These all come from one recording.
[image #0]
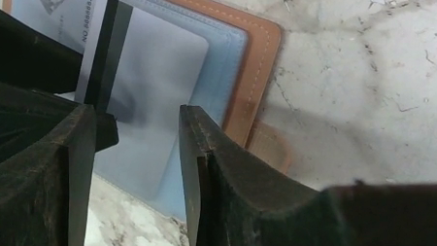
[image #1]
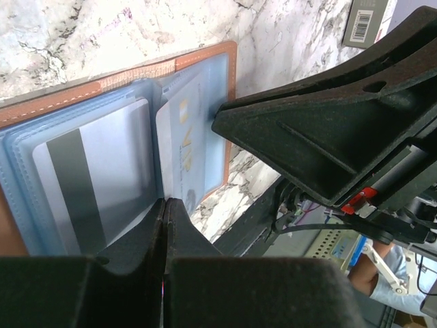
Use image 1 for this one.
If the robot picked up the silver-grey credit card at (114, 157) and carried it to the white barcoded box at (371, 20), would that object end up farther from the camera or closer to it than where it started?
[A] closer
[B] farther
[B]

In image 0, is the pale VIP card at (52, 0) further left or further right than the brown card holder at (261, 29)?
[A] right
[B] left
[B]

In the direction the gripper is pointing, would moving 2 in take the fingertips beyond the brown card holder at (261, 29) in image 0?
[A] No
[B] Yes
[B]

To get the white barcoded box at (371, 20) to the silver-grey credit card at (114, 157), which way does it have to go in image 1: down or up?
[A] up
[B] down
[B]

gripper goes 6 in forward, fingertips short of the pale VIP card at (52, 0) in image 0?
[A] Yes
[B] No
[B]

